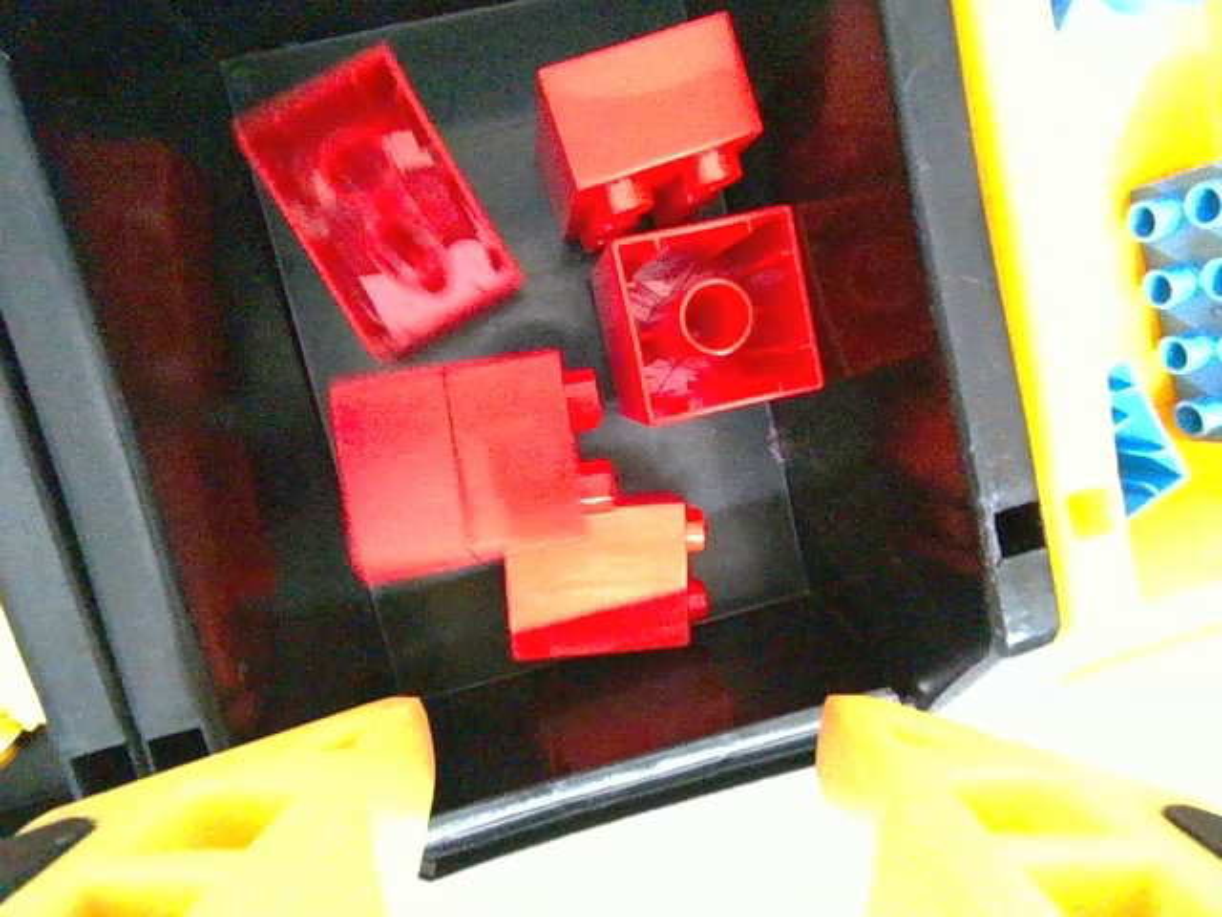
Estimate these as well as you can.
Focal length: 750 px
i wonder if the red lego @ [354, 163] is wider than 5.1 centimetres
No

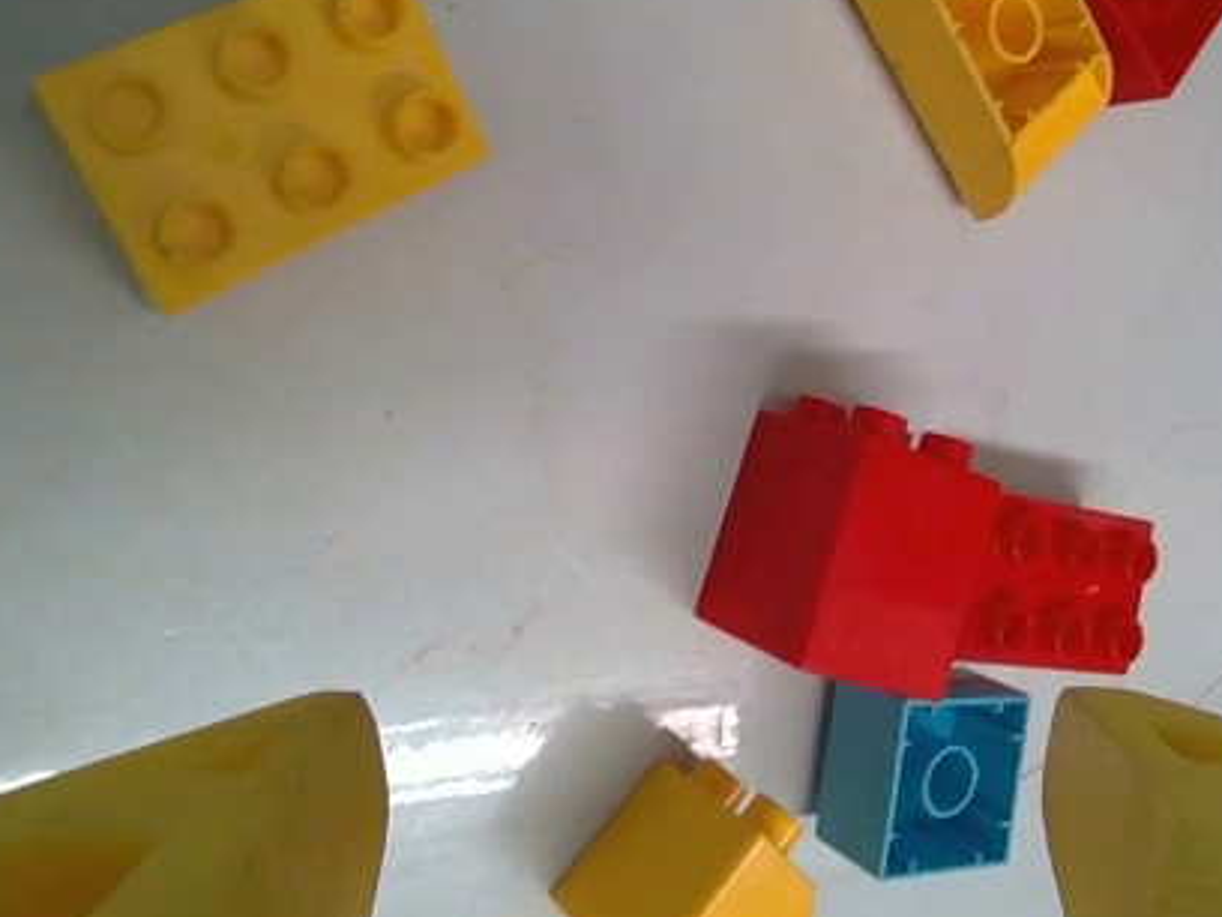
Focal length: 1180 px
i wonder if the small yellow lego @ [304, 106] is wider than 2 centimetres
Yes

